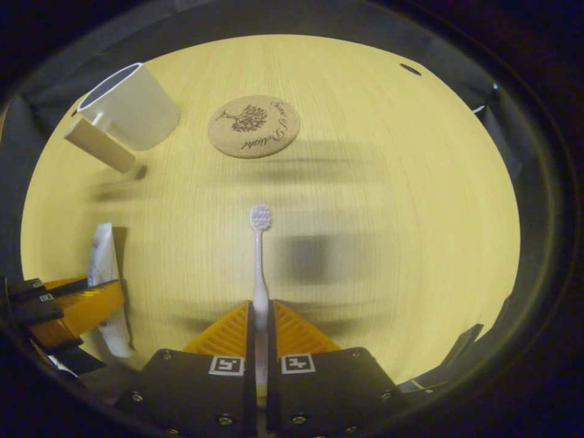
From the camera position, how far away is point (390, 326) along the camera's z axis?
0.13 m

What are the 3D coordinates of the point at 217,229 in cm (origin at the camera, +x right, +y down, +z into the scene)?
(-5.5, 0.9, 13.8)

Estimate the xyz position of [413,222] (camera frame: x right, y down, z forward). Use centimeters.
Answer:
(11.1, 0.2, 15.3)

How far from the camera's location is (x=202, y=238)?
0.446 feet

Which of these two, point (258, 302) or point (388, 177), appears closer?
point (258, 302)

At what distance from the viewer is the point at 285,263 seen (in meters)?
0.14

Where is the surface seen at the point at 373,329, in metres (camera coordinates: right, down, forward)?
(0.075, 0.103, 0.132)

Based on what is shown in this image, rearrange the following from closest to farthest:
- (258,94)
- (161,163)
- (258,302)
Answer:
(258,302), (161,163), (258,94)

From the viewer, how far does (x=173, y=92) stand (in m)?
0.17

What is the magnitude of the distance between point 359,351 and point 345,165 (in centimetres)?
15.0

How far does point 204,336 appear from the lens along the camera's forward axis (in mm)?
82

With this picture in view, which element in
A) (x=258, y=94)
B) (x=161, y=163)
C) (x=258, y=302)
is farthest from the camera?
(x=258, y=94)

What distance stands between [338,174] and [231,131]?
0.332ft

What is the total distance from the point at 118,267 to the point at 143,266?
35mm

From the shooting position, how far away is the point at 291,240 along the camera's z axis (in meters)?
0.14

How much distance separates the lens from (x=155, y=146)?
5.92 inches

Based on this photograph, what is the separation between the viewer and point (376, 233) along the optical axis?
0.484 feet

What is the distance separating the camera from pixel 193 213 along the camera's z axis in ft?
0.46

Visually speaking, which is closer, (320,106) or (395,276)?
(395,276)

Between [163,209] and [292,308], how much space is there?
13.8 centimetres

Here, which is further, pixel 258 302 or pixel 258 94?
pixel 258 94

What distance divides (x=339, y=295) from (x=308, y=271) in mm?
33

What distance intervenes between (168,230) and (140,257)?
0.04 m
